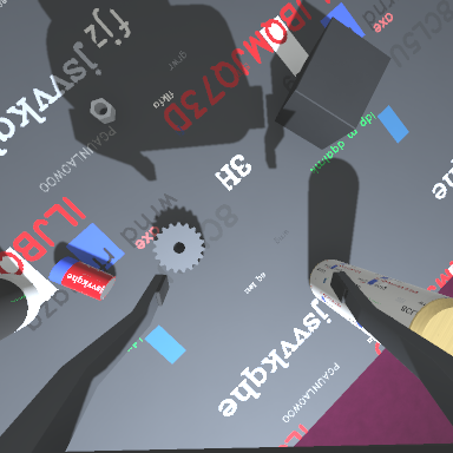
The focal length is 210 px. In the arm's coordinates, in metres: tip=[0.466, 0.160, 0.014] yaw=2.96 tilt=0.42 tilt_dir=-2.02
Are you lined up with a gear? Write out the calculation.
Gear: at (179, 257)
Going straight down, the gripper lands at: (232, 253)
Error right in the image ≈ -0.057 m
Error up in the image ≈ 0.002 m
Image right, in the arm's axes = (cos(yaw), sin(yaw)) = (cos(2.96), sin(2.96)) = (-0.984, 0.181)
Image up, in the arm's axes = (-sin(yaw), cos(yaw)) = (-0.181, -0.984)
Move = error right × image right + error up × image up = -0.057 × (-0.984, 0.181) + 0.002 × (-0.181, -0.984) = (0.056, -0.012) m
Target = tip + move = (0.466, 0.160) + (0.056, -0.012) = (0.522, 0.148) m
Distance to move = √(0.056² + (-0.012)²) = 0.057 m
Lined up (within 0.02 m)? 0.057 ≥ 0.02, so no
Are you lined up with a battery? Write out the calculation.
Battery: at (81, 277)
Going straight down, the gripper lands at: (232, 253)
Error right in the image ≈ -0.150 m
Error up in the image ≈ -0.014 m
Image right, in the arm's axes = (cos(yaw), sin(yaw)) = (cos(2.96), sin(2.96)) = (-0.984, 0.181)
Image up, in the arm's axes = (-sin(yaw), cos(yaw)) = (-0.181, -0.984)
Move = error right × image right + error up × image up = -0.150 × (-0.984, 0.181) + (-0.014) × (-0.181, -0.984) = (0.150, -0.013) m
Target = tip + move = (0.466, 0.160) + (0.150, -0.013) = (0.616, 0.147) m
Distance to move = √(0.150² + (-0.013)²) = 0.151 m
Lined up (within 0.02 m)? 0.151 ≥ 0.02, so no
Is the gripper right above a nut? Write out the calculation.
Nut: at (99, 106)
Going straight down, the gripper lands at: (232, 253)
Error right in the image ≈ -0.138 m
Error up in the image ≈ 0.160 m
Image right, in the arm's axes = (cos(yaw), sin(yaw)) = (cos(2.96), sin(2.96)) = (-0.984, 0.181)
Image up, in the arm's axes = (-sin(yaw), cos(yaw)) = (-0.181, -0.984)
Move = error right × image right + error up × image up = -0.138 × (-0.984, 0.181) + 0.160 × (-0.181, -0.984) = (0.107, -0.182) m
Target = tip + move = (0.466, 0.160) + (0.107, -0.182) = (0.573, -0.022) m
Distance to move = √(0.107² + (-0.182)²) = 0.211 m
Lined up (within 0.02 m)? 0.211 ≥ 0.02, so no
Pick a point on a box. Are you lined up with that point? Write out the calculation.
Box: at (333, 86)
Going straight down, the gripper lands at: (232, 253)
Error right in the image ≈ 0.088 m
Error up in the image ≈ 0.162 m
Image right, in the arm's axes = (cos(yaw), sin(yaw)) = (cos(2.96), sin(2.96)) = (-0.984, 0.181)
Image up, in the arm's axes = (-sin(yaw), cos(yaw)) = (-0.181, -0.984)
Move = error right × image right + error up × image up = 0.088 × (-0.984, 0.181) + 0.162 × (-0.181, -0.984) = (-0.116, -0.143) m
Target = tip + move = (0.466, 0.160) + (-0.116, -0.143) = (0.350, 0.017) m
Distance to move = √((-0.116)² + (-0.143)²) = 0.184 m
Lined up (within 0.02 m)? 0.184 ≥ 0.02, so no
